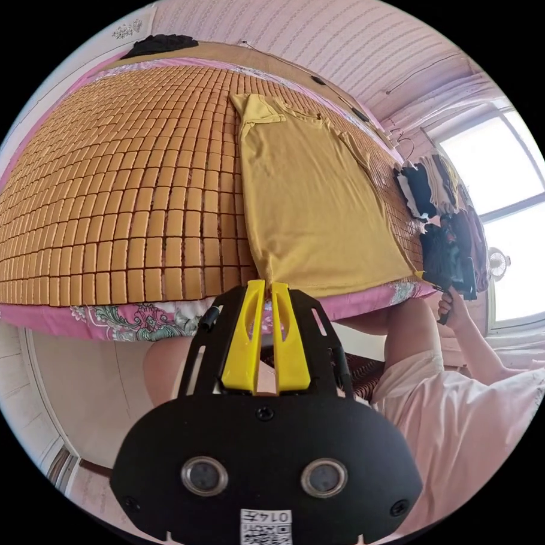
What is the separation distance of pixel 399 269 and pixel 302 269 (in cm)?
39.8

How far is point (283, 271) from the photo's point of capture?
0.264 metres

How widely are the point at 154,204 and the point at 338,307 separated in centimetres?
37.4

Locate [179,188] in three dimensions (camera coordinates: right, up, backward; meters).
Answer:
(-0.144, 0.131, -0.221)

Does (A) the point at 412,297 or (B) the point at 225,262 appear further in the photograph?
(A) the point at 412,297

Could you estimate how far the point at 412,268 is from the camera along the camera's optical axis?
1.624 ft

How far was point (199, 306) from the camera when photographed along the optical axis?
0.212 meters

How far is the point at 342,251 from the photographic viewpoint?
0.344 meters

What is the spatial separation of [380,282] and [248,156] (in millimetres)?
434

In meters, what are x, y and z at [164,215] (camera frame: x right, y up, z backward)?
(-0.154, 0.083, -0.206)

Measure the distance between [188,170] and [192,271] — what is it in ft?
0.568

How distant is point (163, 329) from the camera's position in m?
0.198

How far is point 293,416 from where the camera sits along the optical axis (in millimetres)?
42

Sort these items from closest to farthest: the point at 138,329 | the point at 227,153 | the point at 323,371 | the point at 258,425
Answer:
the point at 258,425
the point at 323,371
the point at 138,329
the point at 227,153

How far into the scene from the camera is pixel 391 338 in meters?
0.435

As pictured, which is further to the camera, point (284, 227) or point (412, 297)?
point (412, 297)

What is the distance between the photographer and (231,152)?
0.903ft

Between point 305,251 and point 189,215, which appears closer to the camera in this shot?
point 189,215

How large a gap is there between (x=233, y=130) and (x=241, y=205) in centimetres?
21.1

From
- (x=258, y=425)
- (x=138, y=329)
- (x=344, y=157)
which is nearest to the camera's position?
(x=258, y=425)

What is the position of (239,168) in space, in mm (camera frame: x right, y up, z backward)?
(-61, 192, -276)

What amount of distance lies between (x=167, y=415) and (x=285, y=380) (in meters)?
0.047

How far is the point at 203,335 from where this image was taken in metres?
0.076
